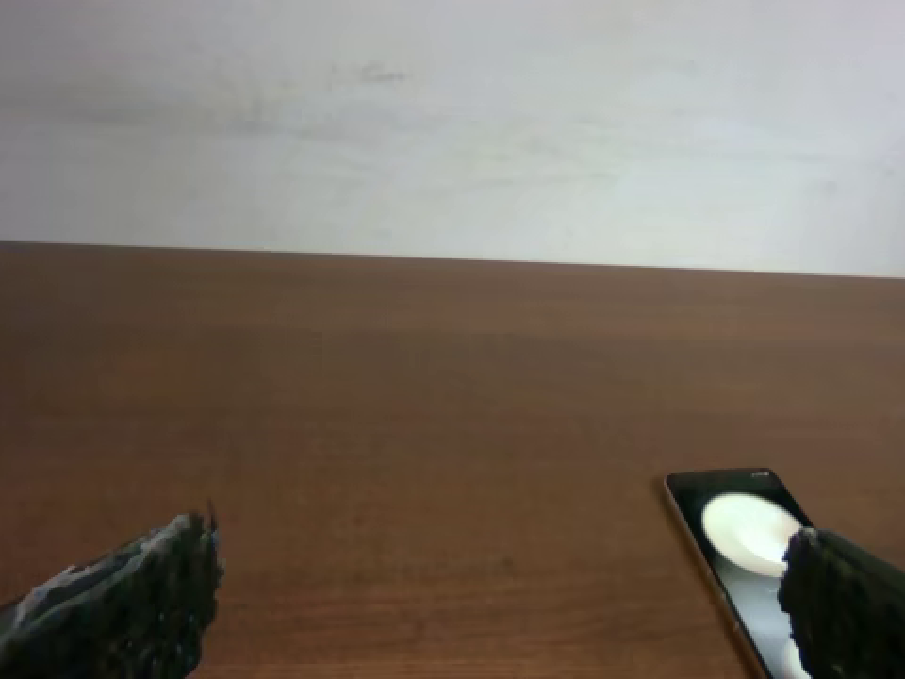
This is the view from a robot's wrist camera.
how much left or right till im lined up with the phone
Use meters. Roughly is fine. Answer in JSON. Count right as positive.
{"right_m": 0.12}

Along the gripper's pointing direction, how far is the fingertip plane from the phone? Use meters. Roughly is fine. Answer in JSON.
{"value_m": 0.19}

